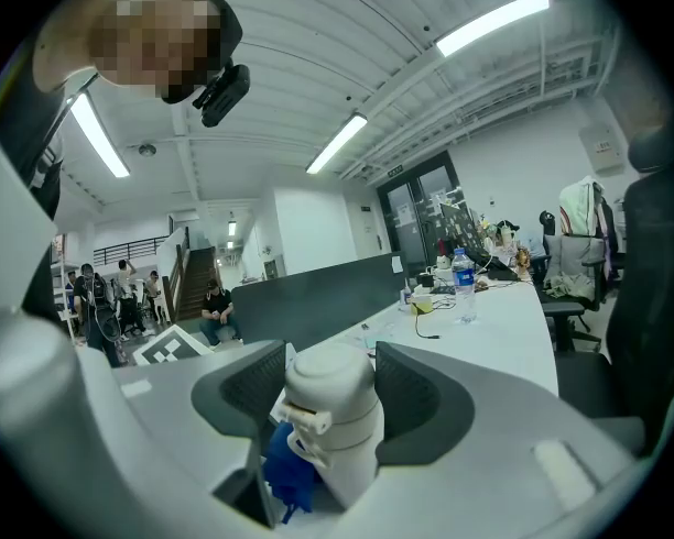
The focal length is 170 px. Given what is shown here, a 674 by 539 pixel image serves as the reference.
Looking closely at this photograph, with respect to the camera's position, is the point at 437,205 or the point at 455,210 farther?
the point at 437,205

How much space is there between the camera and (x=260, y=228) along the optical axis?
331.8cm

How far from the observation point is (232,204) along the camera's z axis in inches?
131.54

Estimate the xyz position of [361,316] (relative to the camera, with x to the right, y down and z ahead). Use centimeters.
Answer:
(9.8, 18.5, 64.6)

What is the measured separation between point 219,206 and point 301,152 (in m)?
2.396

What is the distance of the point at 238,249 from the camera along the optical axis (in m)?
5.211

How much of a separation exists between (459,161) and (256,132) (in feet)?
10.991

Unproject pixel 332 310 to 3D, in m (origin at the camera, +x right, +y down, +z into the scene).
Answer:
(-0.017, 0.142, 0.564)

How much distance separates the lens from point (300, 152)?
2.222 m

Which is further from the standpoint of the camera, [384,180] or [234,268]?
[234,268]

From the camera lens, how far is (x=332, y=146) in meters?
1.761

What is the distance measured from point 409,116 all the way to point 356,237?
2293mm

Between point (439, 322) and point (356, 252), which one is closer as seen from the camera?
point (439, 322)

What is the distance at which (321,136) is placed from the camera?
205.6 cm

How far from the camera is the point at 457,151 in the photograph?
7.359ft

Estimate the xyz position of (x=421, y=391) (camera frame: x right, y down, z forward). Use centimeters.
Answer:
(4.1, 6.0, 6.7)

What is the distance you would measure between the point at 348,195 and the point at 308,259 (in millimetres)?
1708

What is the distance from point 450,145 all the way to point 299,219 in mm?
3131

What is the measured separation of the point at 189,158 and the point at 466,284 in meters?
2.960

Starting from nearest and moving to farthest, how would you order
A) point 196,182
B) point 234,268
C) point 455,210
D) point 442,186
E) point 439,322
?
point 439,322
point 455,210
point 196,182
point 442,186
point 234,268

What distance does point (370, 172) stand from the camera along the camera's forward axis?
336.8cm

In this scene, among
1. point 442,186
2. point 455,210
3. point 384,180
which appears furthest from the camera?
point 384,180

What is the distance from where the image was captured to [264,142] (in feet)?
5.556
